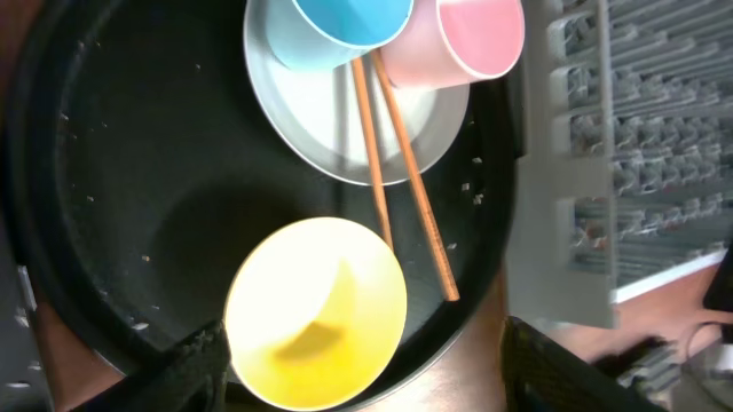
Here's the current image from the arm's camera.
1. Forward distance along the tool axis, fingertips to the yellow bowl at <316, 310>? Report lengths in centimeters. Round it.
Approximately 15 centimeters.
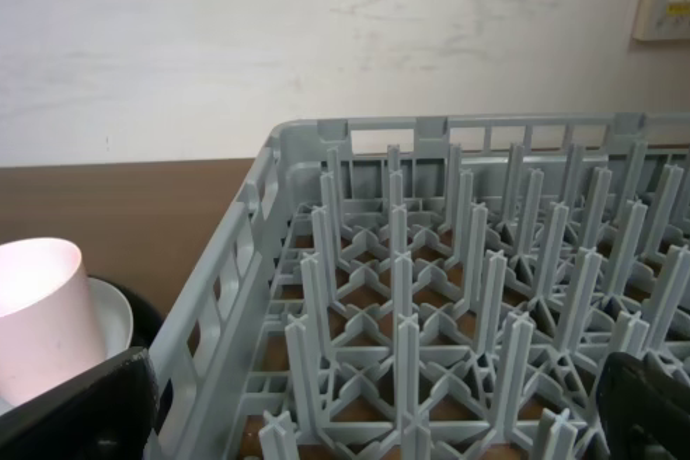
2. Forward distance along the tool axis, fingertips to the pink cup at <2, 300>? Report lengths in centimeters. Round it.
Approximately 16 centimeters.
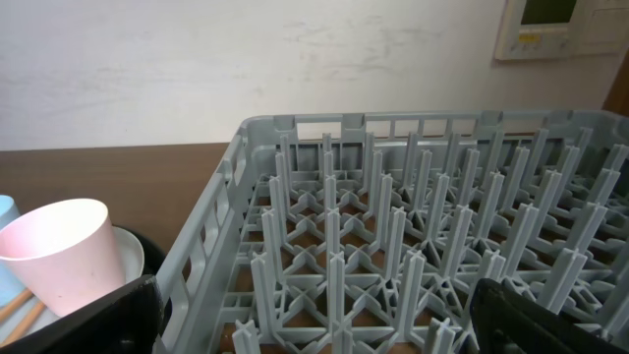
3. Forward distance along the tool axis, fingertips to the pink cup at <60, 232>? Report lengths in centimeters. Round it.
Approximately 17 centimeters.
